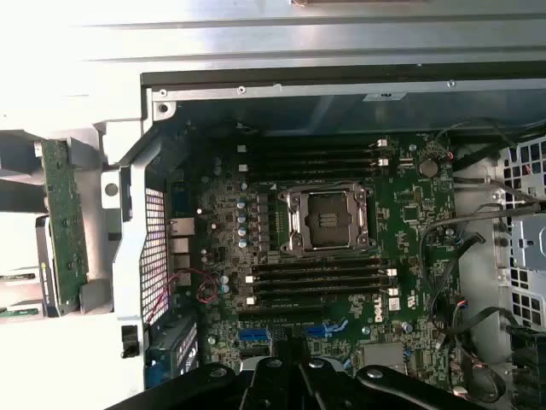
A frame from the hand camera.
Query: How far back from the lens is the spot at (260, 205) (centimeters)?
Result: approx. 35.5 cm
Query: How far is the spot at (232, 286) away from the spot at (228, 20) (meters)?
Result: approx. 0.303 m
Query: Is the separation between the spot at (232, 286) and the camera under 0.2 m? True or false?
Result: false
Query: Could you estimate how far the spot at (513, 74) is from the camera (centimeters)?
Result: approx. 22.5 cm
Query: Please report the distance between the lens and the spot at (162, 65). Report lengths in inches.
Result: approx. 15.1 in
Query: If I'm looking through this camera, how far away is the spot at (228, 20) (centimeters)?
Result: approx. 38.8 cm
